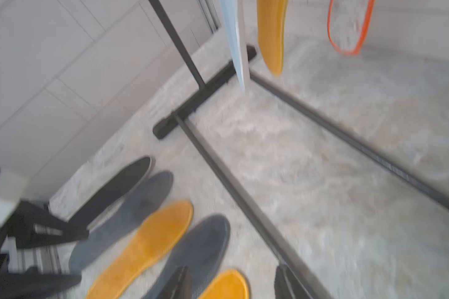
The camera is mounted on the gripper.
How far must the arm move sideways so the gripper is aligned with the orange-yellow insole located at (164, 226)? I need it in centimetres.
left 12.5
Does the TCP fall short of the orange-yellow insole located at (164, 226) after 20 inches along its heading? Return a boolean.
False
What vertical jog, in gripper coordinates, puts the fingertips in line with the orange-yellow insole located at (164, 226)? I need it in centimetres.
down 19.6
